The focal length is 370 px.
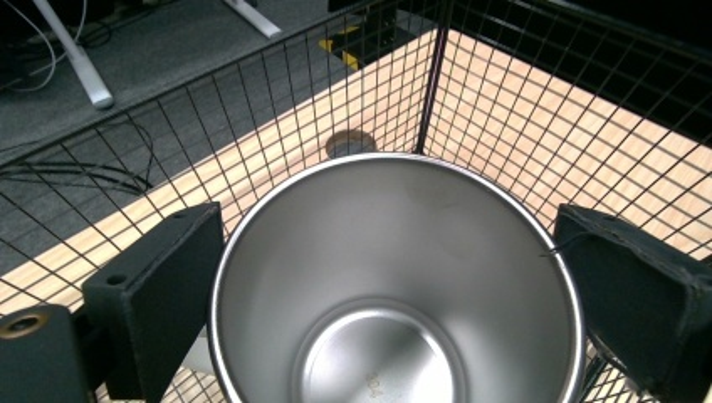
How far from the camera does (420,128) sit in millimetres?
320

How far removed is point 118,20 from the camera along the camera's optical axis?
1755 millimetres

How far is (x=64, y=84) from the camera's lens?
1452 mm

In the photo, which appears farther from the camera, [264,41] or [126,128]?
[264,41]

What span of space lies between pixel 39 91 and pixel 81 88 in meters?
0.16

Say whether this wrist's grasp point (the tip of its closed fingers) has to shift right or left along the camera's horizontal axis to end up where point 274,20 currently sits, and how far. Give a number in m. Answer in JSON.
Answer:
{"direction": "left", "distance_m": 0.406}

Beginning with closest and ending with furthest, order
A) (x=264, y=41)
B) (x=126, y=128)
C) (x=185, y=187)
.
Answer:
1. (x=185, y=187)
2. (x=126, y=128)
3. (x=264, y=41)

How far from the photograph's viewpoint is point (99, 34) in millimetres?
1675

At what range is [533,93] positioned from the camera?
1.359 ft

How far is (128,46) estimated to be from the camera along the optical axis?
1.62 metres

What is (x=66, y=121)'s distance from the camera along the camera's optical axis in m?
1.32

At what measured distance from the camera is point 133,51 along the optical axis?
1.60 m

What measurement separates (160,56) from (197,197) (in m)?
1.58

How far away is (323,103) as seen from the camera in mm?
400

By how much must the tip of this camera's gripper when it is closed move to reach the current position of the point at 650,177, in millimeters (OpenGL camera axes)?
(263, 30, -220)

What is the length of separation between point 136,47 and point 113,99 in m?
0.40

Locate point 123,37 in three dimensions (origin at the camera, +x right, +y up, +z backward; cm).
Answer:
(-107.3, 75.7, -166.7)

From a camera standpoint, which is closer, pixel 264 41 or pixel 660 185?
pixel 660 185

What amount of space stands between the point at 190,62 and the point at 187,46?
0.461 feet

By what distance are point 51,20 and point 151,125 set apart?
627 millimetres

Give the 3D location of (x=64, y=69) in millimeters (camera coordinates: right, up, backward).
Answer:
(-1220, 554, -1513)

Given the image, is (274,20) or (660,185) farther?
(274,20)

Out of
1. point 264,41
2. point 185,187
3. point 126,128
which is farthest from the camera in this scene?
point 264,41

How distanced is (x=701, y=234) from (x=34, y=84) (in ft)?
6.60

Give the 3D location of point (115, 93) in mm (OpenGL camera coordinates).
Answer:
(-947, 427, -1420)

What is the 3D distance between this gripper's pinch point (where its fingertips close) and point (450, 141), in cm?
26.4
